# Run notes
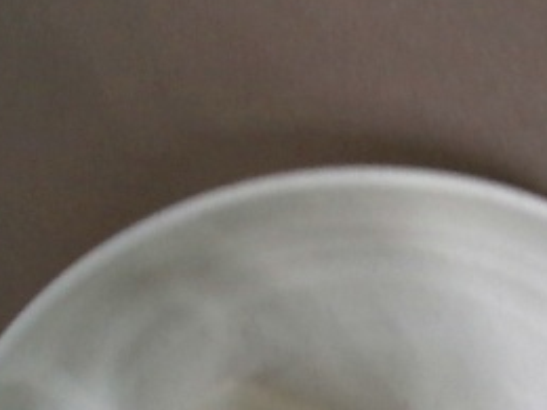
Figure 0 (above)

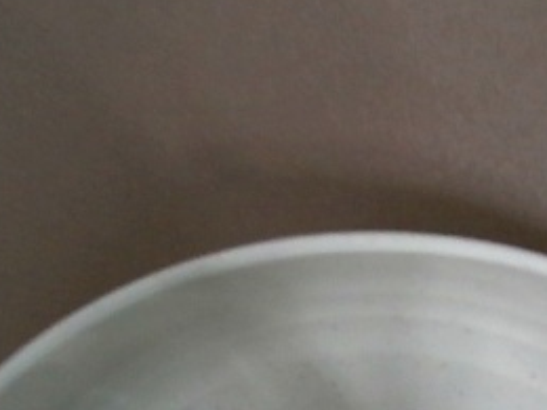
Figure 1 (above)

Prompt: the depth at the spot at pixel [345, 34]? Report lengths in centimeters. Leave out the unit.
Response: 15.1

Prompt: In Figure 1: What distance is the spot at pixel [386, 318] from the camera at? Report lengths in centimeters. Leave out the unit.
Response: 15.2

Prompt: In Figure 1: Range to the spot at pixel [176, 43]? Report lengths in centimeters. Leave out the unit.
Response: 15.5

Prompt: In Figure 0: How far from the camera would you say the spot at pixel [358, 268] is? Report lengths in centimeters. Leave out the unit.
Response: 18.1

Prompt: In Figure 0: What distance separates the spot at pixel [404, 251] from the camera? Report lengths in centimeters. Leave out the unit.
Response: 17.8

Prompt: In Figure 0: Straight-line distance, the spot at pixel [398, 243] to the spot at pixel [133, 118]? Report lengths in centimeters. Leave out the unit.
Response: 6.3

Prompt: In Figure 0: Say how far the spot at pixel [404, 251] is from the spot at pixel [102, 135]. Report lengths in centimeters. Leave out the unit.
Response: 7.0

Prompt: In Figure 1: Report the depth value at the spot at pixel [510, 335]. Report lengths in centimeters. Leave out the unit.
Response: 14.9

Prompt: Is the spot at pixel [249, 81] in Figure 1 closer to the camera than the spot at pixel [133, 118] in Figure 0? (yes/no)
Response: yes

